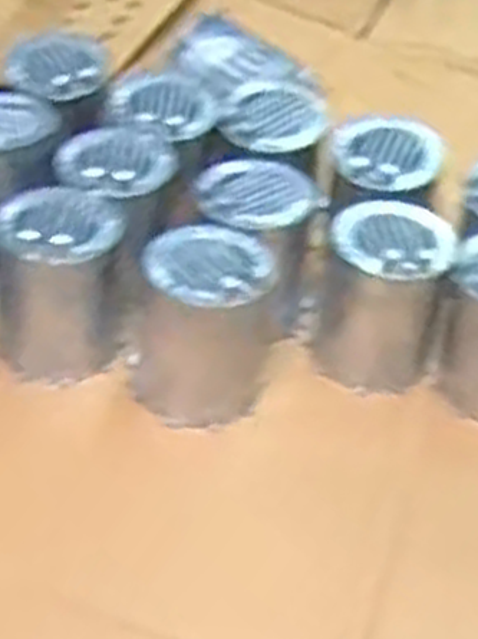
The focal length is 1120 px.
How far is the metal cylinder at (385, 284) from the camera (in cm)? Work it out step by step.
Opposite edges: (398, 200), (370, 390)
Real size ~ 14.4 cm
Apparent size = sqrt((398 - 370)**2 + (390 - 200)**2) = 192 px
Depth = focal length * real size / apparent size = 1120 * 14.4 / 192 = 84.0 cm
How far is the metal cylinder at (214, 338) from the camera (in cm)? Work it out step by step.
Opposite edges: (205, 224), (205, 426)
Real size ~ 14.3 cm
Apparent size = 426 - 224 = 202 px
Depth = focal length * real size / apparent size = 1120 * 14.3 / 202 = 79.3 cm
